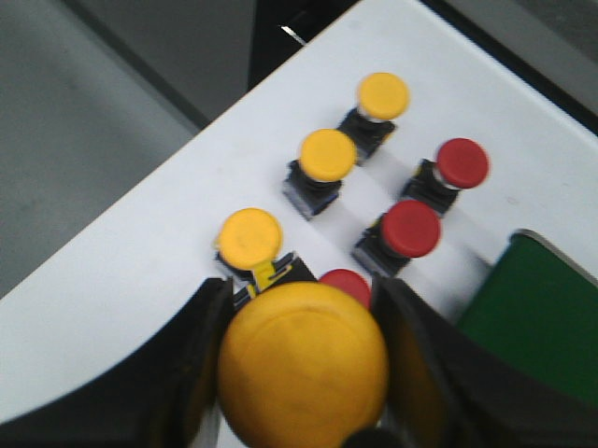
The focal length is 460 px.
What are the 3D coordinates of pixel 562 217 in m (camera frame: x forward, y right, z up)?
(0.396, 0.223, -0.011)

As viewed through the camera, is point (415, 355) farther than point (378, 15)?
No

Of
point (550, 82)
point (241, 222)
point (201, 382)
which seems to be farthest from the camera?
point (550, 82)

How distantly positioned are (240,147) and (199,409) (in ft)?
1.024

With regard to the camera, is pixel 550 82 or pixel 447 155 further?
pixel 550 82

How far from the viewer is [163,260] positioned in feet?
1.096

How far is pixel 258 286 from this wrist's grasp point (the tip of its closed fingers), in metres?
0.086

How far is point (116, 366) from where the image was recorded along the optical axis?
7.2cm

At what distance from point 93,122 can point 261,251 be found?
1041 millimetres

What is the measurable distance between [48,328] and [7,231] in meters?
0.876

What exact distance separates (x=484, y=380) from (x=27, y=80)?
4.474 ft

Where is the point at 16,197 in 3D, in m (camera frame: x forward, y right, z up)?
(1.069, -0.651, 0.017)

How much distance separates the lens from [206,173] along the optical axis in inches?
14.27

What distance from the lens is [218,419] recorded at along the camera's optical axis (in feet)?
0.310

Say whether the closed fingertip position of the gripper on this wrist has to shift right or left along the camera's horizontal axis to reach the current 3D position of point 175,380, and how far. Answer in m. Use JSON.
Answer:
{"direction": "left", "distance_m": 0.018}

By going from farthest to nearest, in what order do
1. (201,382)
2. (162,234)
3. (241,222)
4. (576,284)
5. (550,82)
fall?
(550,82)
(162,234)
(576,284)
(241,222)
(201,382)

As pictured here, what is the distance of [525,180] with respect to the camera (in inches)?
15.92

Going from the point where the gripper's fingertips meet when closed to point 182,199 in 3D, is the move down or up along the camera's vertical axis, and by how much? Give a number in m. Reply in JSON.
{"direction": "up", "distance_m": 0.037}

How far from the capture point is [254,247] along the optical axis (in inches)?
10.67

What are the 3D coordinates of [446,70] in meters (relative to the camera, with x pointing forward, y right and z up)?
(0.437, 0.138, 0.127)

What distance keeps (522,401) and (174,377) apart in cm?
4.8

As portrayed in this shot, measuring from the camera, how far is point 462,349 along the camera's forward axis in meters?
0.078

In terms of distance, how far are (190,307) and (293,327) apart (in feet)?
0.072

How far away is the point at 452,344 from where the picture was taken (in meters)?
0.080

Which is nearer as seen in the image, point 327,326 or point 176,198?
point 327,326

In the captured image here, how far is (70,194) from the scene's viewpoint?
1.088 m

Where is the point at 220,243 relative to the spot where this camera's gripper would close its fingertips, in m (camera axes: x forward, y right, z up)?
(0.153, -0.046, 0.011)
